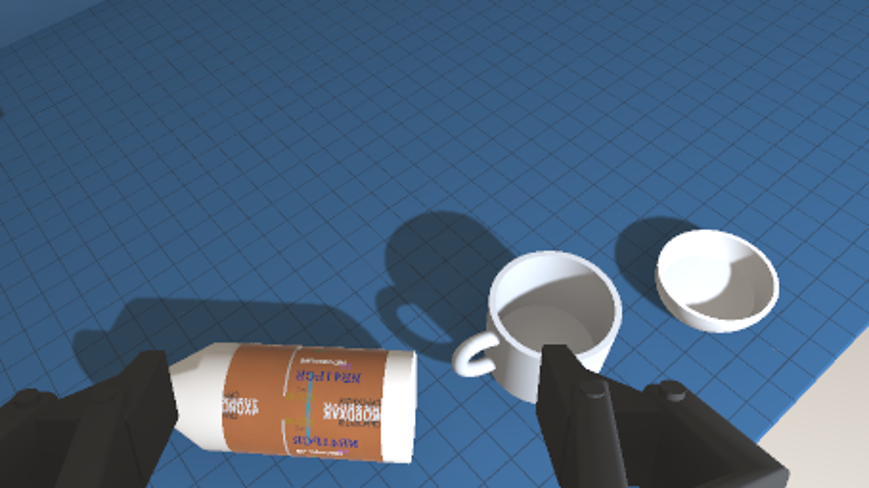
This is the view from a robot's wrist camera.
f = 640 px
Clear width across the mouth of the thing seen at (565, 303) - 0.070 m
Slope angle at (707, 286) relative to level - 0°
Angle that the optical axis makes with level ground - 54°
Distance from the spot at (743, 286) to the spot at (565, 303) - 0.128 m
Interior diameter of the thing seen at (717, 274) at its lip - 0.070 m
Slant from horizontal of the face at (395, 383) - 0°
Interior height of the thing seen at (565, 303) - 0.060 m
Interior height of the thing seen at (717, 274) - 0.020 m
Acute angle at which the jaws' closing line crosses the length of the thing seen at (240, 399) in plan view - 5°
